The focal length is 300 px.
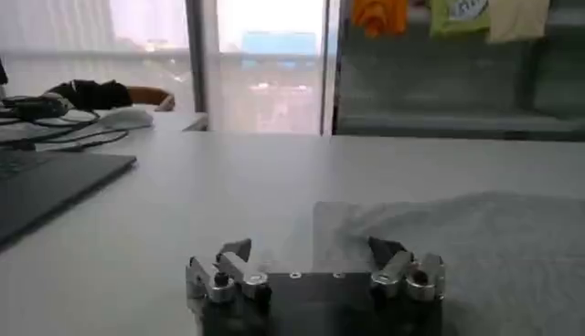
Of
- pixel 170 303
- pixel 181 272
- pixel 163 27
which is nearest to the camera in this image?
pixel 170 303

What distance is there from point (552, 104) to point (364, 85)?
0.777m

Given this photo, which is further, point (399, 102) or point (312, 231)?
point (399, 102)

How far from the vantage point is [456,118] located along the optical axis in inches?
44.40

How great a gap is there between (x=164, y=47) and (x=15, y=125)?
1236 millimetres

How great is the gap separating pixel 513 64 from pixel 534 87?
0.460ft

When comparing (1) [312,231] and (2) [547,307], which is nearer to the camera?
(2) [547,307]

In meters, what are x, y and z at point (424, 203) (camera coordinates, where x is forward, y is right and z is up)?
(0.331, 0.144, -0.035)

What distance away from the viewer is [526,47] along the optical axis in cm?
135.2

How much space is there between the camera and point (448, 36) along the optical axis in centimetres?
101.6

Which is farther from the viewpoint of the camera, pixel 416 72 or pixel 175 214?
pixel 416 72

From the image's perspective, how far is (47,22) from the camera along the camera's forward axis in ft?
5.376

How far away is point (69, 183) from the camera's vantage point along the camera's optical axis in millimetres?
330

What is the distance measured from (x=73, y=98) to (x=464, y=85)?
184.5 centimetres

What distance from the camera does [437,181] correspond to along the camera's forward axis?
1.305 ft

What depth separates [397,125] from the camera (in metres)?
1.117

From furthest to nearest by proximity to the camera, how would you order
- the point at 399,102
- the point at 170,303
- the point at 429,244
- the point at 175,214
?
the point at 399,102 > the point at 175,214 > the point at 429,244 > the point at 170,303

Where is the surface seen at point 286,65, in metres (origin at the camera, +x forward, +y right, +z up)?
(1.628, -0.037, 0.576)

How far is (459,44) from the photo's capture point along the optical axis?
4.464ft

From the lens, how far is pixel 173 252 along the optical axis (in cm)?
24.2

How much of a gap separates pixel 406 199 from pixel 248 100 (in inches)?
58.72

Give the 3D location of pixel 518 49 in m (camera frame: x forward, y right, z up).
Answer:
(1.365, 1.028, 0.558)

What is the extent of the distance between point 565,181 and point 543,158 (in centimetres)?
10.8
